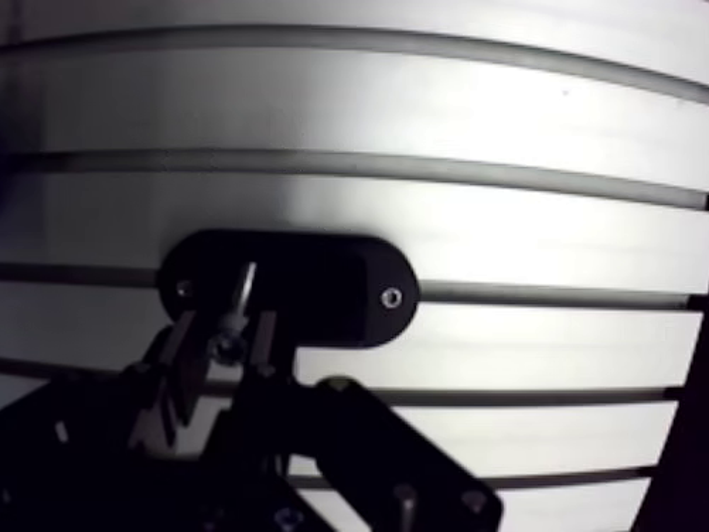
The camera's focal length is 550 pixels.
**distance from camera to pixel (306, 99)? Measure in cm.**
about 20.1 centimeters

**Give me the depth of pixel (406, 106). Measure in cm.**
about 20.3 centimeters

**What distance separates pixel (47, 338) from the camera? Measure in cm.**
about 22.4 centimeters

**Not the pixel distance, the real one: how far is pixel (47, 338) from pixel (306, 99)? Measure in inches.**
about 6.3 inches

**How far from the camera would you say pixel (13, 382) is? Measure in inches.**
about 9.1 inches

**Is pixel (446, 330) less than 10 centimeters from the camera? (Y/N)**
N

